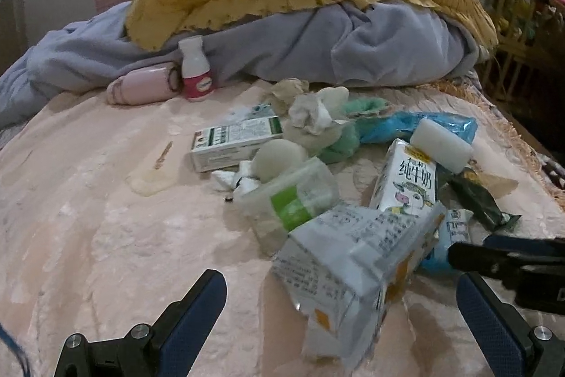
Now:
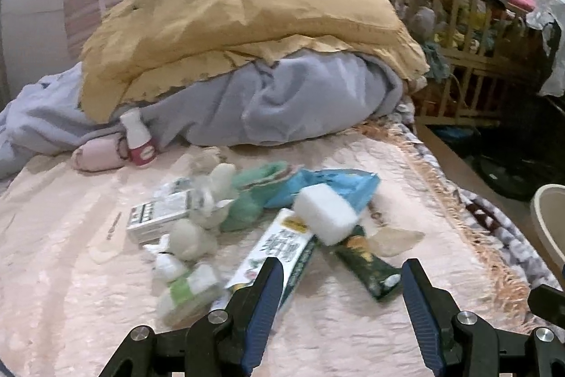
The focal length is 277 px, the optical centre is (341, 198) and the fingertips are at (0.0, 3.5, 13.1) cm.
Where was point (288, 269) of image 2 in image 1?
[431, 196]
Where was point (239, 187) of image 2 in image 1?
[346, 115]
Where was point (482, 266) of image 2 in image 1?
out of view
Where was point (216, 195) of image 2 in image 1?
[330, 113]
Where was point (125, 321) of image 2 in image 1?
[188, 261]
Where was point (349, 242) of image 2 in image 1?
[465, 175]
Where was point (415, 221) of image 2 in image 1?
[506, 170]
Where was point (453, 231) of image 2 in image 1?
[538, 185]
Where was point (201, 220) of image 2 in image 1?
[304, 139]
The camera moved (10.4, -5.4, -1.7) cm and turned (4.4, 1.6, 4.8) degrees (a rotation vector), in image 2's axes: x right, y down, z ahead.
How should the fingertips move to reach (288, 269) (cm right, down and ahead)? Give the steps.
Same point in image 1: (431, 196)
Lens distortion: small
Without the rotation = (431, 196) rotated by (-4.4, -1.6, -4.8) degrees = (423, 210)
Parallax in x = 423 − 288 = 135 px
Pixels from centre = 423 − 341 = 82 px
Depth = (focal length × move right − pixels from centre × move ahead) / parallax = (277 × 10.4 − 82 × (-1.7)) / 135 = (2880.8 − (-139.4)) / 135 = 3020.2 / 135 = 22.4 cm
Right of the camera ≈ -4.5 cm
Down from the camera ≈ 5.9 cm
Offset = (right, down, depth) − fingertips = (-4.5, 5.9, 22.4) − (0.0, 3.5, 13.1) = (-4.5, 2.4, 9.3) cm
Between the fingers? no
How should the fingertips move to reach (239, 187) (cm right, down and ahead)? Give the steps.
Same point in image 1: (346, 115)
Lens distortion: small
Without the rotation = (346, 115) rotated by (-4.4, -1.6, -4.8) degrees = (332, 138)
Parallax in x = 332 − 239 = 93 px
Pixels from centre = 332 − 341 = -9 px
Depth = (focal length × move right − pixels from centre × move ahead) / parallax = (277 × 10.4 − (-9) × (-1.7)) / 93 = (2880.8 − 15.3) / 93 = 2865.5 / 93 = 30.8 cm
Right of the camera ≈ -11.9 cm
Down from the camera ≈ -1.3 cm
Offset = (right, down, depth) − fingertips = (-11.9, -1.3, 30.8) − (0.0, 3.5, 13.1) = (-11.9, -4.8, 17.7) cm
Between the fingers? no
